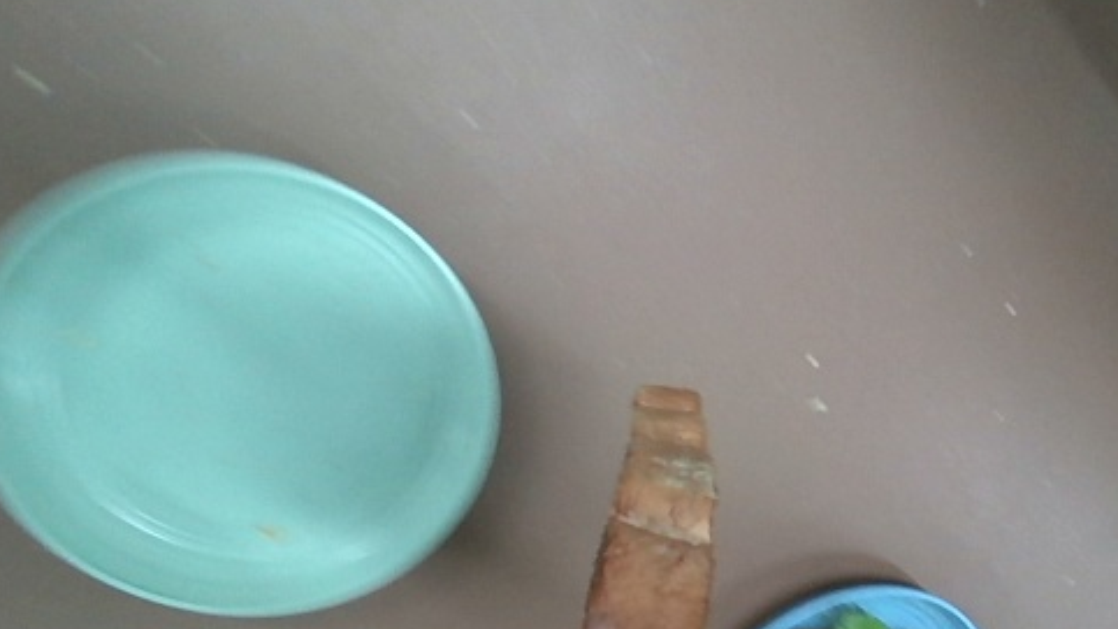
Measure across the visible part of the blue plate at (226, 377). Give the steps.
True size ≈ 20.3 cm
Opposite edges: (223, 154), (223, 613)
Size in the image = 613 − 154 = 459 px
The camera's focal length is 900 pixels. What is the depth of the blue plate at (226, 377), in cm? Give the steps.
Depth = focal length × true size / size in the image = 900 × 20.3 / 459 = 39.8 cm
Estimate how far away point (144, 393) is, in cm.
37.4
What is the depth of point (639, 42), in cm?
39.0
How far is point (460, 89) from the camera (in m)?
0.375
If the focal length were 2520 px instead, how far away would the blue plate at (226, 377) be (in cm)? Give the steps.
Depth = focal length × true size / size in the image = 2520 × 20.3 / 459 = 111.5 cm
